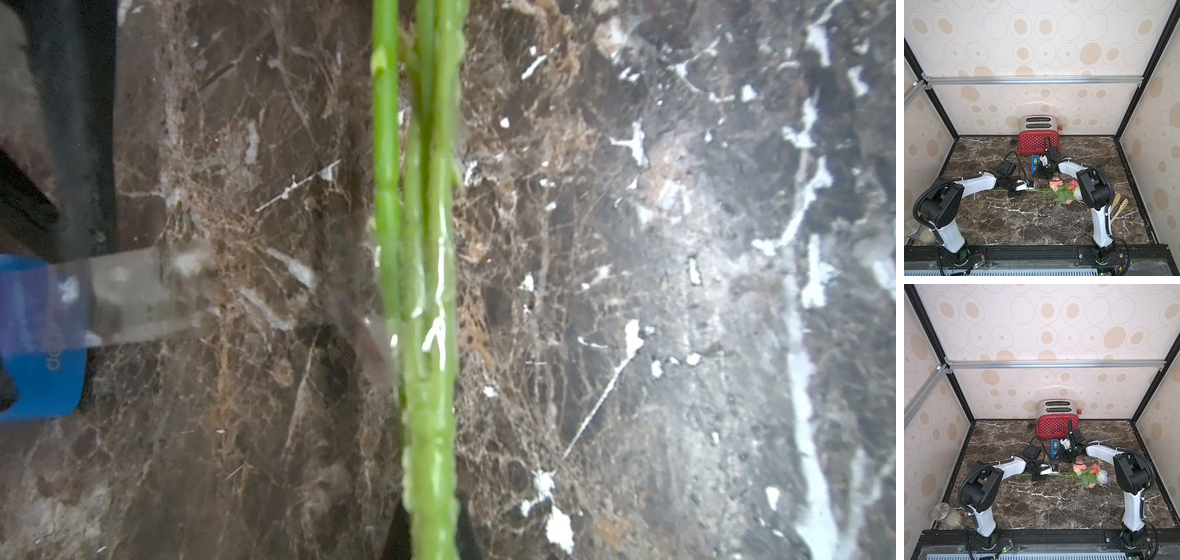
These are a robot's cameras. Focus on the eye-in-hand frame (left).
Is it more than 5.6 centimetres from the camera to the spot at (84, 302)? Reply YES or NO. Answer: YES
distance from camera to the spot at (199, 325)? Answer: roughly 13.2 centimetres
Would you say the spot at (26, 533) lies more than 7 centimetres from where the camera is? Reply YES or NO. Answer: YES
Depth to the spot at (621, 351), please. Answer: roughly 11.8 centimetres
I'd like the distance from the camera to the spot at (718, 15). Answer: roughly 13.3 centimetres
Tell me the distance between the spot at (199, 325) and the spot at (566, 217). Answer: roughly 13.0 centimetres
